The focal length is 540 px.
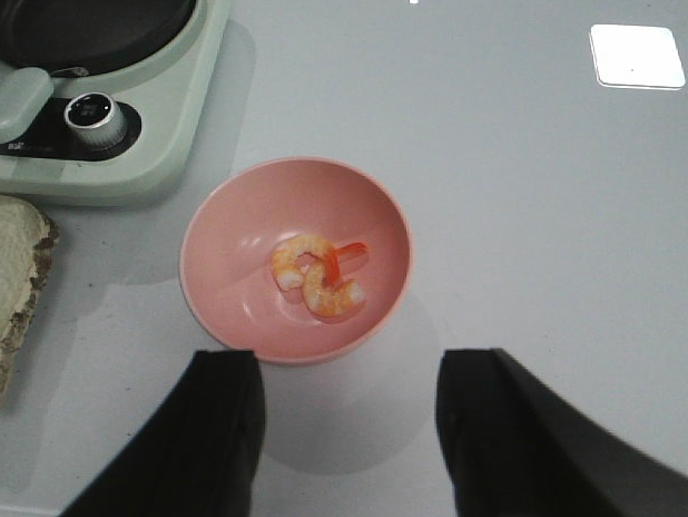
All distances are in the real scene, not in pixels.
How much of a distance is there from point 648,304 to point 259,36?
14.97 inches

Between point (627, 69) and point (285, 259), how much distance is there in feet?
1.094

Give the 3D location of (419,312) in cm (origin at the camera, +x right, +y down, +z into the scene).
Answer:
(4.9, 3.5, 35.8)

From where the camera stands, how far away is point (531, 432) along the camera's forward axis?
8.7 centimetres

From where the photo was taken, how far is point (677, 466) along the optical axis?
31.1cm

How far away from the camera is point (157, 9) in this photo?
413mm

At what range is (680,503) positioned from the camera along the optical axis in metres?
0.067

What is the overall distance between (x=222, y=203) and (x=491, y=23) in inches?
12.23

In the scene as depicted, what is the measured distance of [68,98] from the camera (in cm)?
36.7

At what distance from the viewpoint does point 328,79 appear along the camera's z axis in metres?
0.462

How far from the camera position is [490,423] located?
90 mm

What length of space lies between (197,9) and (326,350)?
273mm

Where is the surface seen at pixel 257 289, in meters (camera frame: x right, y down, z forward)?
(-0.057, 0.020, 0.362)

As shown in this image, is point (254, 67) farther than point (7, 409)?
Yes

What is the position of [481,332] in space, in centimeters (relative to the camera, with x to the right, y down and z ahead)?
(8.8, 4.7, 35.0)

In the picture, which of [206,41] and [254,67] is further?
[254,67]

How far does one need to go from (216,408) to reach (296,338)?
10.05 inches

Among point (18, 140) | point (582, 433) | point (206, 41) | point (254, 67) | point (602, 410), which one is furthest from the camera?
point (254, 67)

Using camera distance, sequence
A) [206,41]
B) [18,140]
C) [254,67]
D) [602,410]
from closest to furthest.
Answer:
[602,410] < [18,140] < [206,41] < [254,67]

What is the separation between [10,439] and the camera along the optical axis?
1.071 feet

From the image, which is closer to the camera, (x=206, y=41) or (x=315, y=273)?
(x=315, y=273)

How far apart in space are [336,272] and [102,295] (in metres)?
0.159

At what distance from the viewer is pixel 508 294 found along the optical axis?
1.191 ft
